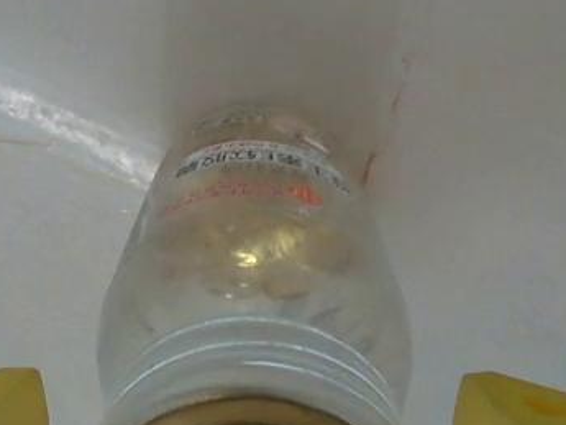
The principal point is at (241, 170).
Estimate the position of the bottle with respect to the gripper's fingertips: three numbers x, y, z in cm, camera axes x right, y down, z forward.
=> (0.1, -1.2, -1.3)
